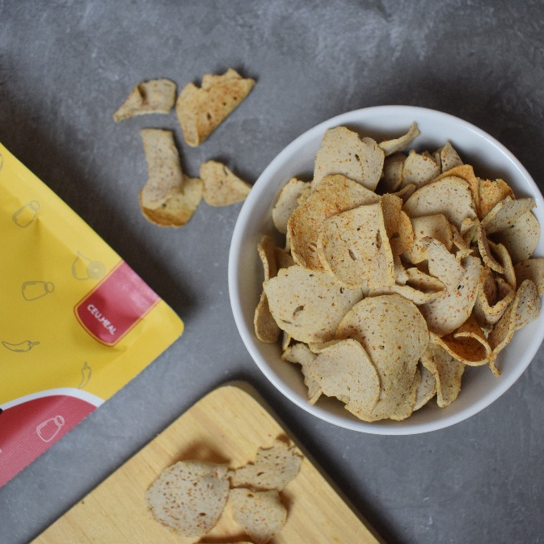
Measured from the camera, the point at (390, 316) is 38 centimetres away.
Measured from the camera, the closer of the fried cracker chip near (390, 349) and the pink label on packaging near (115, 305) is the fried cracker chip.
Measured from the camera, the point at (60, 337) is 46 centimetres away.
